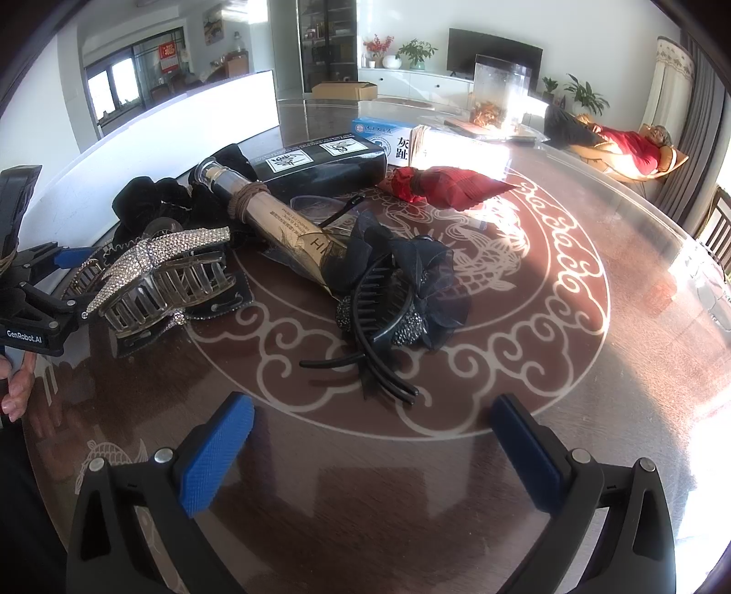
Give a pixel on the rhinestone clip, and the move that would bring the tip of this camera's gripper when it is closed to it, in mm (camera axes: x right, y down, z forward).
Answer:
(160, 270), offset (-97, -57, -28)

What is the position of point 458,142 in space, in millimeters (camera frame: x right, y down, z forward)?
(73, -141, 193)

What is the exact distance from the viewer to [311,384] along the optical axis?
11.7 centimetres

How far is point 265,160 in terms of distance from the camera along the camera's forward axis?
7.18 inches

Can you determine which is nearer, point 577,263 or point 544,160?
point 577,263

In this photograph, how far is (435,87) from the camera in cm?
194.1

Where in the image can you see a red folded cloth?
[448, 183]

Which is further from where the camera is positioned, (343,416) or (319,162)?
(319,162)

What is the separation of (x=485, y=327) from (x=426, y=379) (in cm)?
4.3

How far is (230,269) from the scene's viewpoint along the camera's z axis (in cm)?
16.0

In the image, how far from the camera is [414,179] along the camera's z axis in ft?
0.574

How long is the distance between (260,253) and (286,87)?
4.628m

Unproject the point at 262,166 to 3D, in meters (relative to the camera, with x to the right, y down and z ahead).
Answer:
(-0.079, -0.110, 0.176)

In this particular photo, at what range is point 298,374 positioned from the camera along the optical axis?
119 millimetres

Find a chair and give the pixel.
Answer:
[609,161]

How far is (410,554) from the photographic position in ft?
0.243

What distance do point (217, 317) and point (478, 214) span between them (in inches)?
7.54

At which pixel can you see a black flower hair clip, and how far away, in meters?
[398, 293], 0.119 meters

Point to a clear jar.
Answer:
(498, 96)

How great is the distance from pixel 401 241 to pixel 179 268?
10.3 cm

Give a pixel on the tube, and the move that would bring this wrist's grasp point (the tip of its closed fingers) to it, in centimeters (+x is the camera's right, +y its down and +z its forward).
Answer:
(283,229), offset (-4.7, -8.2, 1.0)

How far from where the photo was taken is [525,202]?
21.2 centimetres

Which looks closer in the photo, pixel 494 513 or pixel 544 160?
pixel 494 513
